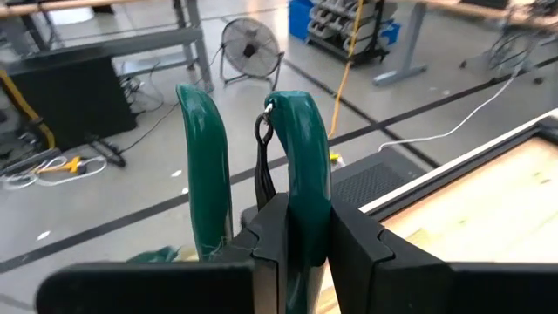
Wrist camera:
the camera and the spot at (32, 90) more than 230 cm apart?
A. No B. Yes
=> A
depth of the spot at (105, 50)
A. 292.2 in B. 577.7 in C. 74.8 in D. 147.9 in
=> C
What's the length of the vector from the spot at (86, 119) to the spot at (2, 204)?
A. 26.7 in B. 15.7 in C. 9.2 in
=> A
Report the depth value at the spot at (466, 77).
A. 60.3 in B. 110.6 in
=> B
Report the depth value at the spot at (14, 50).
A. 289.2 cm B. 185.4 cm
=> B
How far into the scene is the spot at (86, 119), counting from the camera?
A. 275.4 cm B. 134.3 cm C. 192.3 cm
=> C
